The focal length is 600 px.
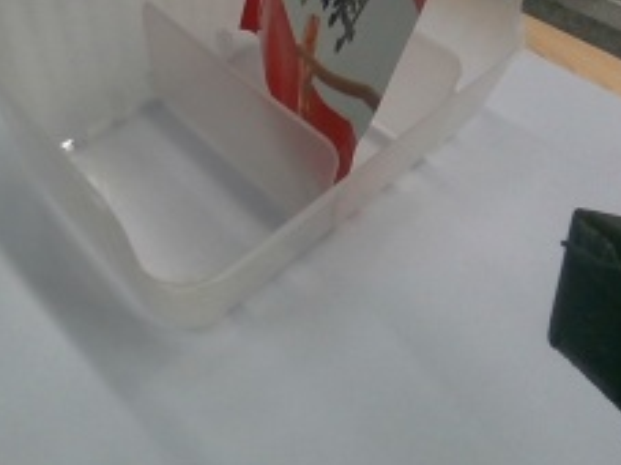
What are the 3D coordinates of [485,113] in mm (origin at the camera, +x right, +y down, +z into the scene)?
(93, -66, 341)

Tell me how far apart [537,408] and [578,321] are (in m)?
0.179

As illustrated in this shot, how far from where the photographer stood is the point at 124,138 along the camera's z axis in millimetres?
303

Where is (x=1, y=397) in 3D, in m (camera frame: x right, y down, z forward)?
(-0.122, 0.066, 0.222)

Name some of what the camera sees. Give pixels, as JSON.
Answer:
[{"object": "clear bin", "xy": [80, 31]}]

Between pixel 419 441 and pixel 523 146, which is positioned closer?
pixel 419 441

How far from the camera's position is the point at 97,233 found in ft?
0.755

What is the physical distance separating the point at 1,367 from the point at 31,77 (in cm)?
13.0

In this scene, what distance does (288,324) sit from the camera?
25.7cm

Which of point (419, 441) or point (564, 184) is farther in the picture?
point (564, 184)

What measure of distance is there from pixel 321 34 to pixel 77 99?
0.441ft

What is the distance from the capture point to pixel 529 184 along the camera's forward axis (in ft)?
1.038

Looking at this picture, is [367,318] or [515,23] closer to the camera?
[367,318]

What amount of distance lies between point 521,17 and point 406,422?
0.644ft

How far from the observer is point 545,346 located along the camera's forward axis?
0.268 m

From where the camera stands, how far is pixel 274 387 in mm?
241

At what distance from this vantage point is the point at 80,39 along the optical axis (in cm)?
26.2

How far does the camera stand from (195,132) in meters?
0.309
